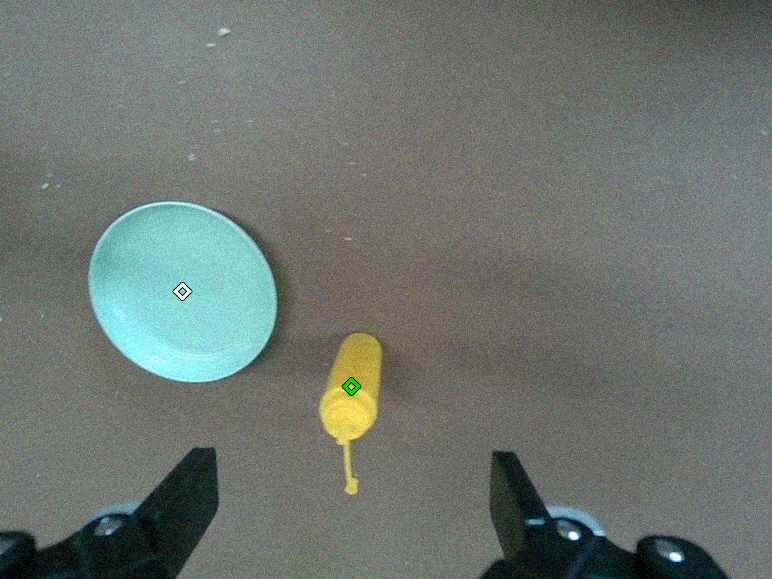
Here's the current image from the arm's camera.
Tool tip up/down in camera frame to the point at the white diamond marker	up
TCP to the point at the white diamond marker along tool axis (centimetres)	35.1
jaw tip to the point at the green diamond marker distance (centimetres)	23.6
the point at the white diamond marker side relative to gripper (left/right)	left
